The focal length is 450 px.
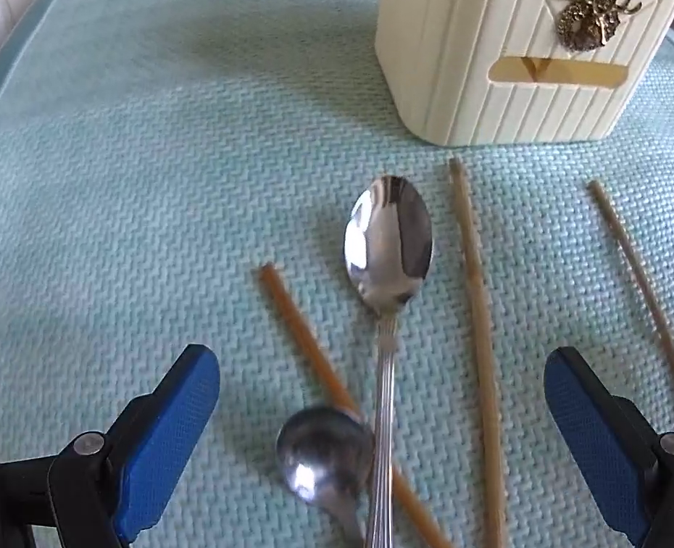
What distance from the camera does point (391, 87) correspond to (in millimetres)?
270

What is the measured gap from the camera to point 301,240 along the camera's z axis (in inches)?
8.64

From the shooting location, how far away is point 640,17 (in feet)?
0.56

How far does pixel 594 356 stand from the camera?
185 mm

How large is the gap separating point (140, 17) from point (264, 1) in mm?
117

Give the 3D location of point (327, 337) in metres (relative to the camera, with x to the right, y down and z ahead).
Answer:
(-0.004, 0.028, 0.195)

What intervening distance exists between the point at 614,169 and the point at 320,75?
21.1 centimetres

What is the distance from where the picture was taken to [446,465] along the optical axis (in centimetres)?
16.6

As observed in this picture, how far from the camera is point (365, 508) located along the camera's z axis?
15.8cm

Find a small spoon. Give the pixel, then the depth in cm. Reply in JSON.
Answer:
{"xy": [325, 456], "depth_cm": 15.1}

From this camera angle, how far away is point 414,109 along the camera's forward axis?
24.2 centimetres

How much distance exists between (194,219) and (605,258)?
0.735 feet

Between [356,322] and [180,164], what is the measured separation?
0.447 feet

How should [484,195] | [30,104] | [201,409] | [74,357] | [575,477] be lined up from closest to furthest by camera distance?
1. [201,409]
2. [575,477]
3. [74,357]
4. [484,195]
5. [30,104]

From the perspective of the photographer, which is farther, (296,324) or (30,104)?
(30,104)

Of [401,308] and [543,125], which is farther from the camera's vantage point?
[543,125]

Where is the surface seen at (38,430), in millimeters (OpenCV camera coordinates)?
(-140, 75, 166)

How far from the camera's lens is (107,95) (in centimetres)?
27.2

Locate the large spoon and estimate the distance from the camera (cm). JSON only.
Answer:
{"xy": [387, 300], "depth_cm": 19.8}

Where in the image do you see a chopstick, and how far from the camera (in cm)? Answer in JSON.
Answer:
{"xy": [420, 517], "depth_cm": 15.4}
